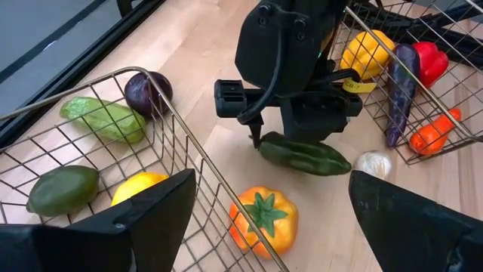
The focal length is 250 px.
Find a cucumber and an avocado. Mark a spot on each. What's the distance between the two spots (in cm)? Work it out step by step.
Cucumber: at (78, 108), depth ≈ 34.0 cm
Avocado: at (64, 190), depth ≈ 27.5 cm
Gap in the image plane ≈ 10.5 cm
Depth gap = 34.0 - 27.5 = 6.5 cm
Distance = √(gap in the image plane² + depth gap²) = √(10.5² + 6.5²) = 12.3 cm
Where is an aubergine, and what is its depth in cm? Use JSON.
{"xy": [403, 85], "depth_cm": 39.4}
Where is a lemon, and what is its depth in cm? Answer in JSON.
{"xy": [145, 180], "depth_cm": 26.6}
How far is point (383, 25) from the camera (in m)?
0.514
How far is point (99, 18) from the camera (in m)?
1.643
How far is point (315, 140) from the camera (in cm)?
27.3
